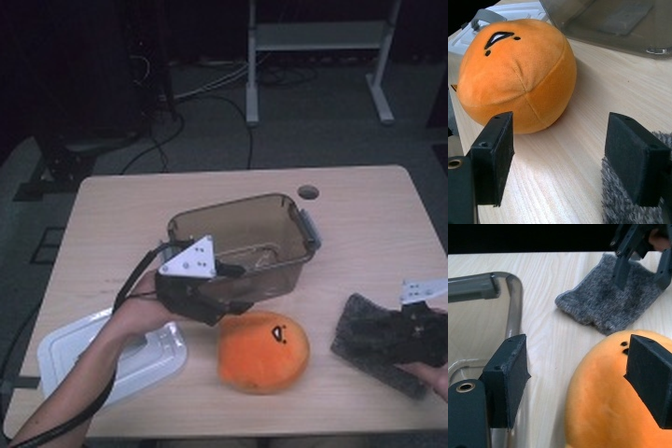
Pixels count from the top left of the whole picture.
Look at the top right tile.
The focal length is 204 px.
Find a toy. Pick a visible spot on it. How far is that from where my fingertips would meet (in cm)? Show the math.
Where the fingertips would meet: pixel (556, 123), depth ≈ 11.2 cm
Toy: pixel (517, 70), depth ≈ 15.5 cm
Forward = object depth − fingertip depth = 15.5 − 11.2 = 4.3 cm
Right of the fingertips ≈ -2.6 cm
Down from the fingertips ≈ -3.8 cm
Total distance = √(forward² + right² + down²) = √(4.3² + (-2.6)² + (-3.8)²) = 6.3 cm
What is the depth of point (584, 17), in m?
0.247
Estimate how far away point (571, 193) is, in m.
0.172
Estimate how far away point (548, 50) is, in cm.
16.6
